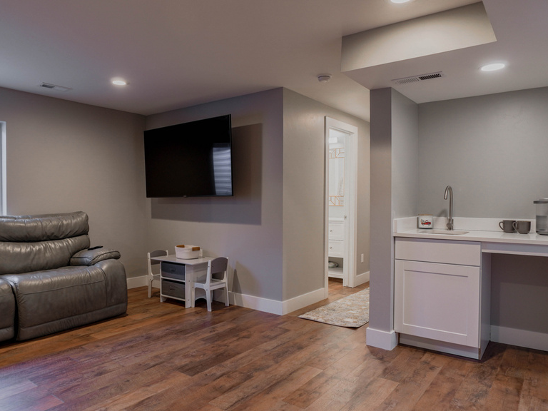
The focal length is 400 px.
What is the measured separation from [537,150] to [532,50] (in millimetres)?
1044

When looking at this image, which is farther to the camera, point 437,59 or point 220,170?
point 220,170

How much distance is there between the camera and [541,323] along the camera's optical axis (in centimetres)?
310

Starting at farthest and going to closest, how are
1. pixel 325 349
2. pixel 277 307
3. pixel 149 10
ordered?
1. pixel 277 307
2. pixel 325 349
3. pixel 149 10

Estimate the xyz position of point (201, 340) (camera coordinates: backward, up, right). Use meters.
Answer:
(-3.18, -1.09, -0.59)

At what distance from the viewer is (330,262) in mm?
5912

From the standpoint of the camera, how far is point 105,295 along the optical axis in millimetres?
3647

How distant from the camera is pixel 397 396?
233 cm

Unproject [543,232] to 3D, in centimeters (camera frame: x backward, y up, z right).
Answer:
(-296, -20, 194)

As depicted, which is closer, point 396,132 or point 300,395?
point 300,395

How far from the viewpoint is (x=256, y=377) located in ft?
8.31

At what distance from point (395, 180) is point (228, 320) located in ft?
6.43

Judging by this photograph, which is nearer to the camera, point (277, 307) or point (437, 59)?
point (437, 59)

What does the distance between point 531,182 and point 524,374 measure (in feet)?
4.75

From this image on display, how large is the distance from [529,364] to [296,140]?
266 centimetres

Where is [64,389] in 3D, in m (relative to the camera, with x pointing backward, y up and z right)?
(-2.32, -1.11, -1.26)

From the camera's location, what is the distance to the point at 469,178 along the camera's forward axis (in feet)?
11.3

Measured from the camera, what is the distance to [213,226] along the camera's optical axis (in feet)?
14.7

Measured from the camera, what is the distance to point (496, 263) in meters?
3.26

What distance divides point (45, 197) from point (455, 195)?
4100 mm

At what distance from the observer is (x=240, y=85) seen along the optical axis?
3.85 meters

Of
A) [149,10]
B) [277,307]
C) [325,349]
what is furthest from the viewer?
[277,307]

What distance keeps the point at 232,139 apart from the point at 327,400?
282cm
